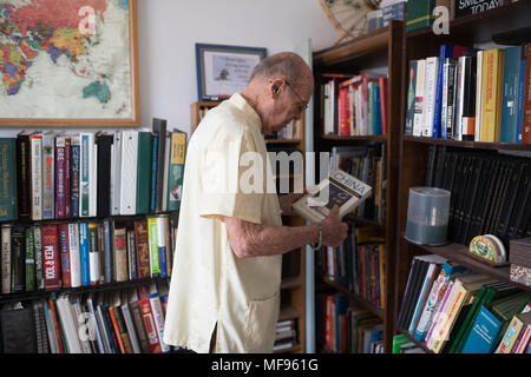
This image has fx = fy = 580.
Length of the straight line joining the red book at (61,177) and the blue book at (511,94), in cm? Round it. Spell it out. one hundred thirty centimetres
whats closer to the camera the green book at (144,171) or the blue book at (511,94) the blue book
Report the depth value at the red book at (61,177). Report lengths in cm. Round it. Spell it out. one hundred seventy-nine centimetres
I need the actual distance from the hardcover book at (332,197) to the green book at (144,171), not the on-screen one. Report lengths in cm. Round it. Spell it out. sixty-two centimetres
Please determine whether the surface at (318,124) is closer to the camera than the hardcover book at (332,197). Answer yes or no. no
